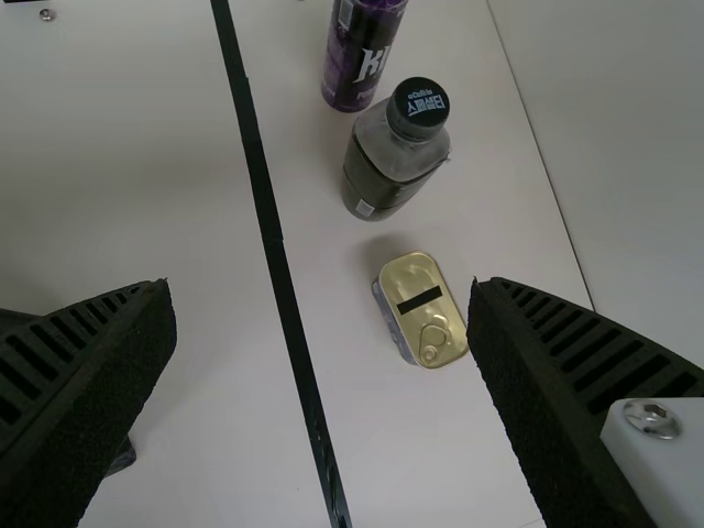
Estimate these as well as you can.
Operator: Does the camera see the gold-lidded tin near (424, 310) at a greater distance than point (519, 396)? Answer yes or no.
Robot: yes
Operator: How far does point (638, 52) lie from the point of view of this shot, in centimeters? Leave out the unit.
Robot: 35.6
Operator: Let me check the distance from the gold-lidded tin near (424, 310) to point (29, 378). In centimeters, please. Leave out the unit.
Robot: 32.7
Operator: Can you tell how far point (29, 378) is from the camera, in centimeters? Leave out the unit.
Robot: 7.3
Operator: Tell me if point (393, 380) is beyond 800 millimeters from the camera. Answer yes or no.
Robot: no
